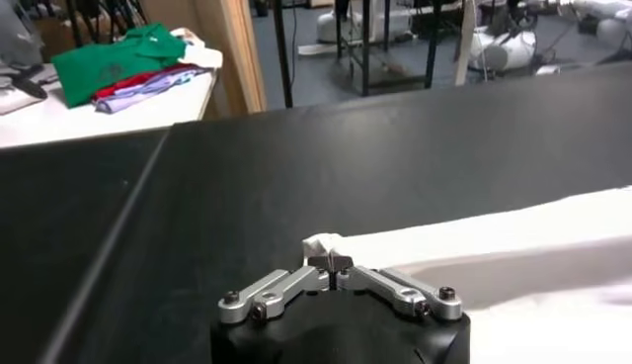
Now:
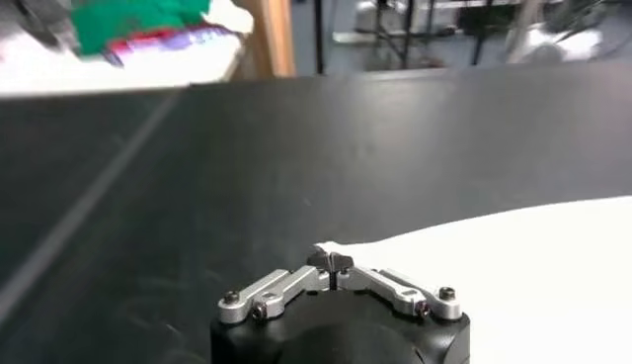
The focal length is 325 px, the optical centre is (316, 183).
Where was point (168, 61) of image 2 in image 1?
[152, 104]
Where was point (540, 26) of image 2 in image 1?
[484, 29]
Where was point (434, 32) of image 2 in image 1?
[391, 38]
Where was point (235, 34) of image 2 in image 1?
[208, 70]
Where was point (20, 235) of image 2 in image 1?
[68, 268]
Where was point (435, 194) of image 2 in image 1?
[379, 203]
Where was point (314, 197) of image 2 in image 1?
[291, 214]
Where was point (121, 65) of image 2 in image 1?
[111, 112]
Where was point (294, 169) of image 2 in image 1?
[274, 194]
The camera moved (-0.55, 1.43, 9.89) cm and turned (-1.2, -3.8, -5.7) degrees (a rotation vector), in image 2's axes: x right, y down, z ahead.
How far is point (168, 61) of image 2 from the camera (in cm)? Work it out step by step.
Match in image 1: (152, 104)
Lens distortion: small
With the camera's turn undone = (152, 104) rotated by (1.2, 3.8, 5.7) degrees = (186, 85)
Disparity in y = 85 - 61 = 24 px
Pixels from centre = 85 - 183 = -98 px
Depth = (focal length × move down - pixels from centre × move ahead) / disparity = (325 × 1.43 - (-98) × 9.89) / 24 = (464.75 - (-969.22)) / 24 = 1433.97 / 24 = 59.7 cm
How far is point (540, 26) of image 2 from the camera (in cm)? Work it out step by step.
Match in image 1: (484, 29)
Lens distortion: small
With the camera's turn undone = (484, 29) rotated by (1.2, 3.8, 5.7) degrees = (530, 34)
Disparity in x = 530 - 540 = -10 px
Pixels from centre = 530 - 316 = 214 px
Depth = (focal length × move right - pixels from centre × move ahead) / disparity = (325 × (-0.55) - 214 × 9.89) / (-10) = (-178.75 - 2116.46) / (-10) = -2295.21 / (-10) = 229.5 cm
